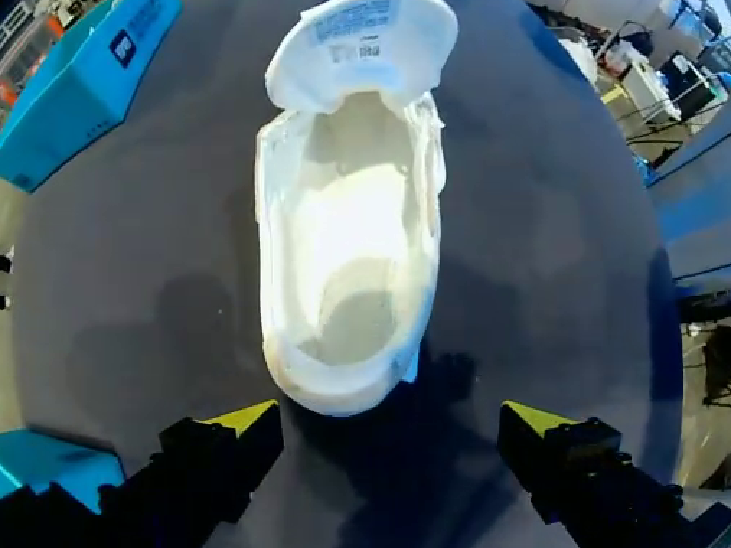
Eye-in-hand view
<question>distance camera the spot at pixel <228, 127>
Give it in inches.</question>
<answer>10.3 in.</answer>
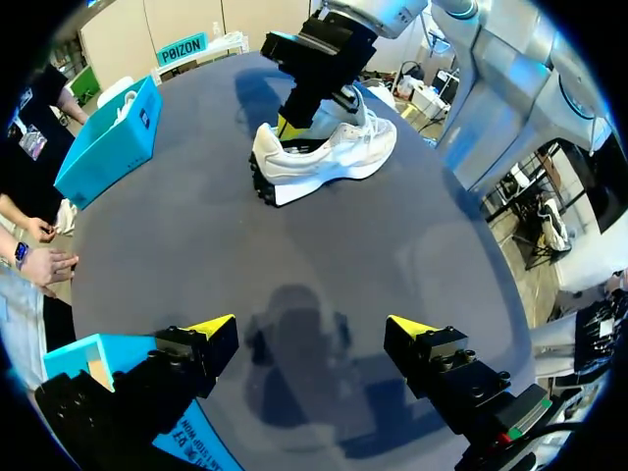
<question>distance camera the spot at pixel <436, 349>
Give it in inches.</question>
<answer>2.4 in.</answer>
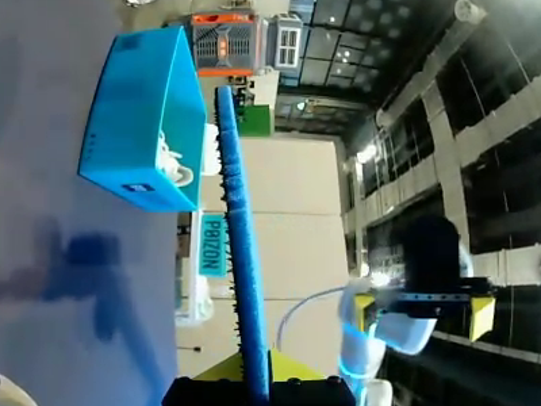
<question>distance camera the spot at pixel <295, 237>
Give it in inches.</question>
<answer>98.7 in.</answer>
